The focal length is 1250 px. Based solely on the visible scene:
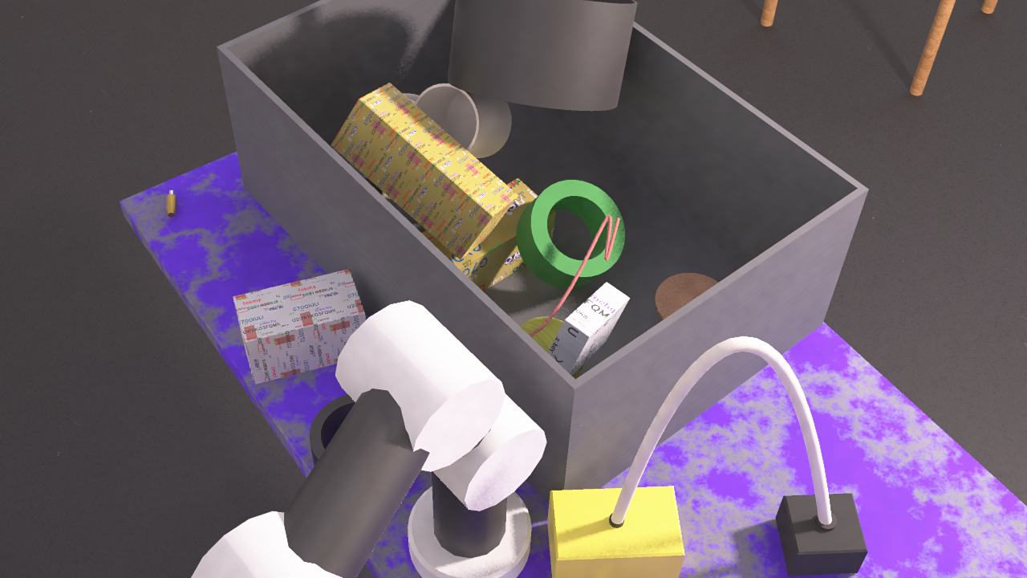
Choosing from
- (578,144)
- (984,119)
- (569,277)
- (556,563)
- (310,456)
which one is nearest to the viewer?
(556,563)

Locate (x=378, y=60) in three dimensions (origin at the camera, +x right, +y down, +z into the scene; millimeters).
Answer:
(-169, -286, 1560)

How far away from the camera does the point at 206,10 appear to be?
2.87 meters

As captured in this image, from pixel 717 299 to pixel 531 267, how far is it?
0.29m

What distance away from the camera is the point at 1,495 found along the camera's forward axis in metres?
2.03

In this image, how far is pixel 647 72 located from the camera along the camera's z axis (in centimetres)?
144.9

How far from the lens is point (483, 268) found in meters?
1.42

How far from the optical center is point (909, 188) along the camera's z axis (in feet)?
8.36

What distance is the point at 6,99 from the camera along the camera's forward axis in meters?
2.65

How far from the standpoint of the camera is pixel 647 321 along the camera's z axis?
1426 millimetres

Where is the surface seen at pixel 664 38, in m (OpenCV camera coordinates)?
(0.345, -0.570, 2.842)

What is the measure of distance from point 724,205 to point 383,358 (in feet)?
2.07

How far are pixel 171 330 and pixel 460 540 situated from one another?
48.89 inches

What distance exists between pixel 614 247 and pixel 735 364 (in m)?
0.19

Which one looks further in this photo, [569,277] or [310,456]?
[569,277]

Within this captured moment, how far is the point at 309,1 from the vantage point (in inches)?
114.10

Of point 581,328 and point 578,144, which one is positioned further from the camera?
point 578,144
